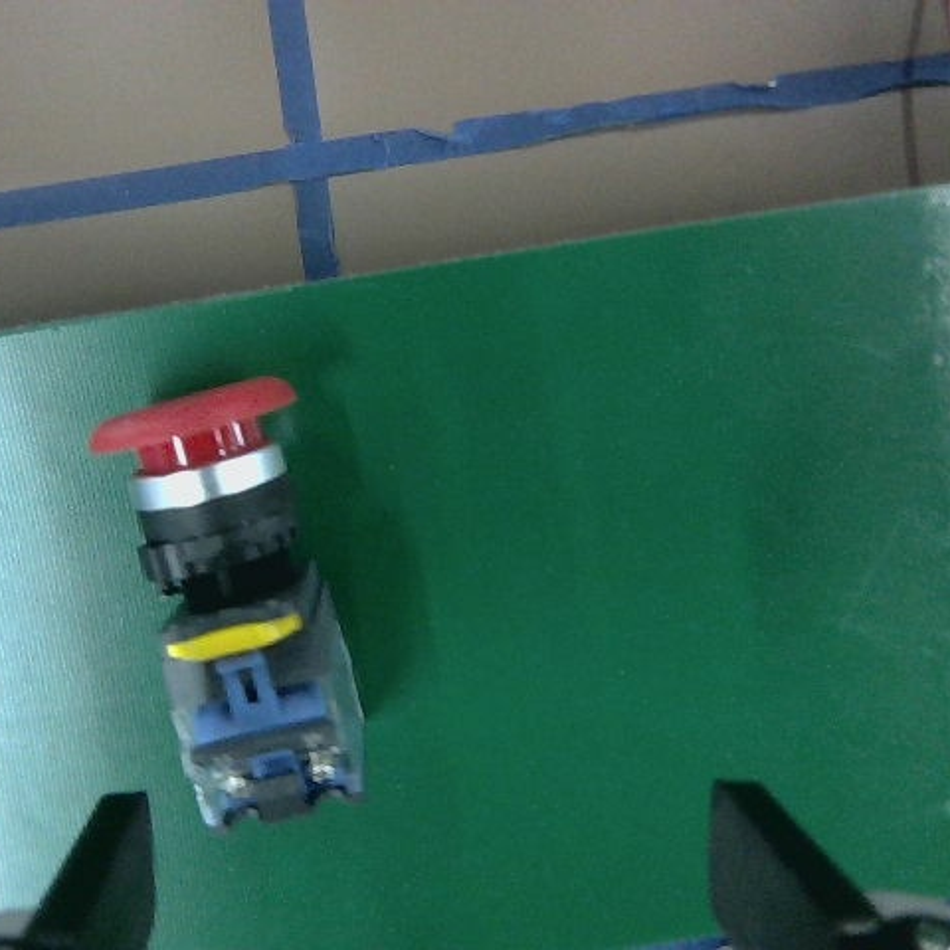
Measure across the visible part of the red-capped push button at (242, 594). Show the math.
True span ≈ 8.1 cm
Edge pixels: (187, 397), (303, 813)
Span in the image = √((303 - 187)² + (813 - 397)²) = 432 px
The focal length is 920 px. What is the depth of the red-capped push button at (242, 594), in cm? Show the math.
Distance = focal length · true span / span in the image = 920 · 8.1 / 432 = 17.2 cm
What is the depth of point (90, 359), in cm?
19.1
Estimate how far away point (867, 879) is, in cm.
19.7
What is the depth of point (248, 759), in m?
0.168
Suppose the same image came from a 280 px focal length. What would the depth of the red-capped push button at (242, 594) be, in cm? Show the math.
Distance = focal length · true span / span in the image = 280 · 8.1 / 432 = 5.2 cm
